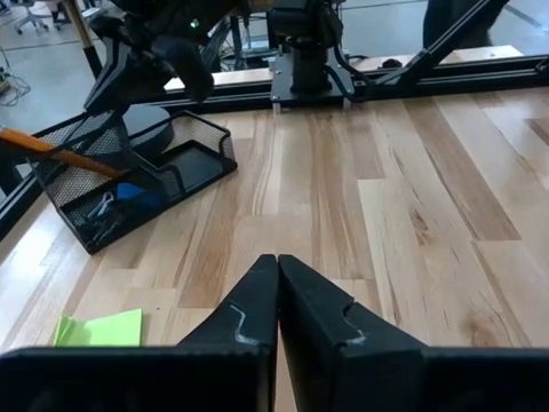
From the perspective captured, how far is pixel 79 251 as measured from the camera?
38.7cm

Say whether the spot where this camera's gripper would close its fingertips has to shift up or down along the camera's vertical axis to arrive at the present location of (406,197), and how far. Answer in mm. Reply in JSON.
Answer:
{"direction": "up", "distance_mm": 29}

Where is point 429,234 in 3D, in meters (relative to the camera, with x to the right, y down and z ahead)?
(0.147, 0.027, 0.362)

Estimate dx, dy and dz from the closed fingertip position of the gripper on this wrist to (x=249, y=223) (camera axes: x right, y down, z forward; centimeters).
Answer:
(-2.9, -0.1, 28.6)

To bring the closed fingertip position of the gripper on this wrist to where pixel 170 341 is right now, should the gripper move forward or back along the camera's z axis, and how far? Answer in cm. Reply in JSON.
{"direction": "forward", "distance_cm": 18.4}

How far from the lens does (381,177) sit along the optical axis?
43.7 cm

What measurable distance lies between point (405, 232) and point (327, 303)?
31.3 centimetres

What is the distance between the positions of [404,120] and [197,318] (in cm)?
39.6

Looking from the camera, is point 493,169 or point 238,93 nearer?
point 493,169

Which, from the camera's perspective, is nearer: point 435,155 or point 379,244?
point 379,244

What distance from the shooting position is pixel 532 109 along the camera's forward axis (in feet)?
1.707

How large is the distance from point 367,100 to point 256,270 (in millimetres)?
553

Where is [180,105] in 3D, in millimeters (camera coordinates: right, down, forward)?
(-159, -168, 612)

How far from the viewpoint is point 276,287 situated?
0.268ft

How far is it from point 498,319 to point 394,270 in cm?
8.3

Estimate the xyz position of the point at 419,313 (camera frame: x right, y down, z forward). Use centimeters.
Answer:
(11.3, 8.4, 29.8)

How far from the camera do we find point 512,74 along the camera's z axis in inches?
22.27

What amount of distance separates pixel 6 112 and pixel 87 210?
11.234ft

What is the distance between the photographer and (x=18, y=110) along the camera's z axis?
9.871 feet

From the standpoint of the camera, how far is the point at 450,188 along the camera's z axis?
16.16 inches

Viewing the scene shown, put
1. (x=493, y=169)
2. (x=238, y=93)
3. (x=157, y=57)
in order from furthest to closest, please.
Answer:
(x=238, y=93) → (x=493, y=169) → (x=157, y=57)

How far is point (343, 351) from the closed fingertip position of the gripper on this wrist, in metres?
0.053

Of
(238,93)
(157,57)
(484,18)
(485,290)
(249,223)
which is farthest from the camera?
(238,93)

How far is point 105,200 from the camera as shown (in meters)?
0.408

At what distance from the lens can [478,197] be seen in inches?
15.54

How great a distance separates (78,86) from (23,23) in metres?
2.426

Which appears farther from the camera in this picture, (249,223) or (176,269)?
(249,223)
